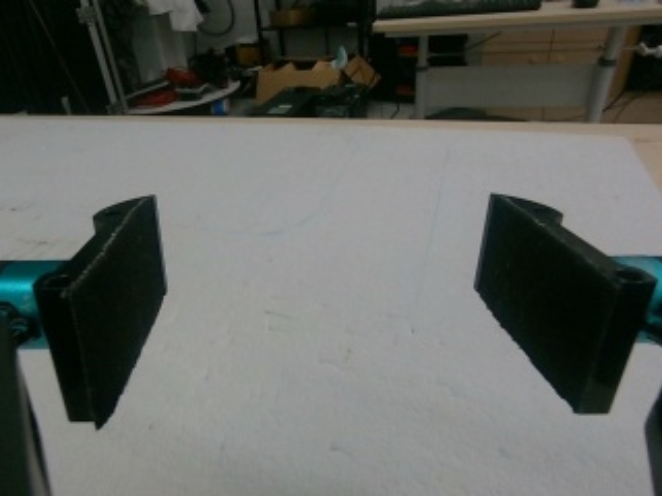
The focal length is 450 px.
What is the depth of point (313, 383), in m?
0.172
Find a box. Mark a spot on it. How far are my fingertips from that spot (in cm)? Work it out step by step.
Where the fingertips would meet: at (320, 273), depth ≈ 11.2 cm
Box: at (284, 75), depth ≈ 244.0 cm
Forward = object depth - fingertip depth = 244.0 - 11.2 = 232.8 cm
Right of the fingertips ≈ -1.1 cm
Down from the fingertips ≈ -94.1 cm
Straight-line distance = √(forward² + right² + down²) = √(232.8² + (-1.1)² + (-94.1)²) = 251.1 cm
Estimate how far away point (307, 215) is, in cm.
28.3
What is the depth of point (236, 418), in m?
0.162
